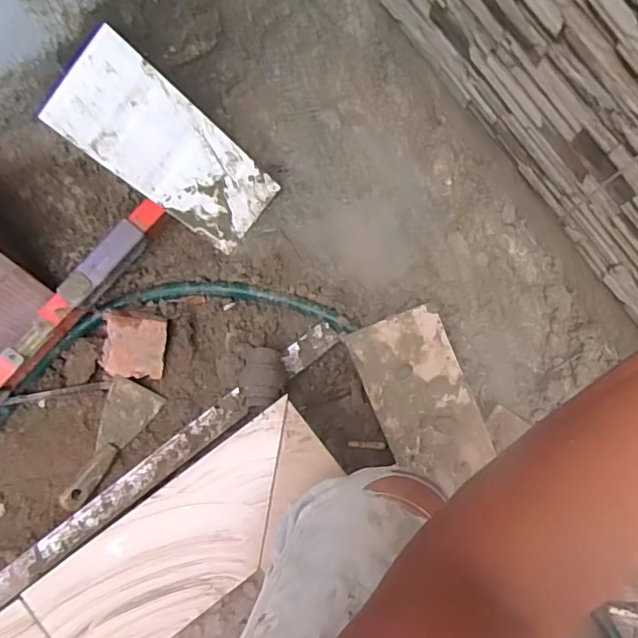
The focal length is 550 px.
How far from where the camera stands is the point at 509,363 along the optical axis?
697 millimetres

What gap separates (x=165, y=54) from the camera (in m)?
0.628

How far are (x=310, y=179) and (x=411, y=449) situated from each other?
368mm

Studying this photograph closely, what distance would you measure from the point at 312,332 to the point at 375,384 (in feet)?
0.347

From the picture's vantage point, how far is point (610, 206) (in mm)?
513

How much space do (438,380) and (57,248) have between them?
1.620 ft

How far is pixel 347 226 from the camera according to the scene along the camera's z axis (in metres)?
0.719

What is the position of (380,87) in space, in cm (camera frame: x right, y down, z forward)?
(8.1, -29.0, 72.1)

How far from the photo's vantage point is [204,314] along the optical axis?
724mm

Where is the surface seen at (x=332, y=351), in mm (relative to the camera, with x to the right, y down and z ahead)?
(19, 46, 713)

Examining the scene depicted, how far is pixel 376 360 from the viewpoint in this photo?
67.3 centimetres

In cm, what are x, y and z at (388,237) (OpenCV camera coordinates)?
(9.2, -10.2, 71.7)

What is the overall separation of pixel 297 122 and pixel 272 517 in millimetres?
497

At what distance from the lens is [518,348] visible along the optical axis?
696 millimetres

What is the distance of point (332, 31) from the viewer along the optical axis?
0.726m

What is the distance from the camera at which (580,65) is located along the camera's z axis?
1.476 feet

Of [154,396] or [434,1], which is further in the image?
[154,396]

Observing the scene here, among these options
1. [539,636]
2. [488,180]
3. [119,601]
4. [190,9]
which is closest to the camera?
[539,636]

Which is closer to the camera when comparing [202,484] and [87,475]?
[202,484]

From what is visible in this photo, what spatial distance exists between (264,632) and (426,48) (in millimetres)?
592

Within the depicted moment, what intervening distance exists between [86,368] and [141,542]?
25.1 centimetres

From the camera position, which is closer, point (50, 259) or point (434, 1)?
point (434, 1)

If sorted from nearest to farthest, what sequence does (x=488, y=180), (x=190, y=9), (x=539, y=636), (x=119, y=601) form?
(x=539, y=636)
(x=119, y=601)
(x=190, y=9)
(x=488, y=180)
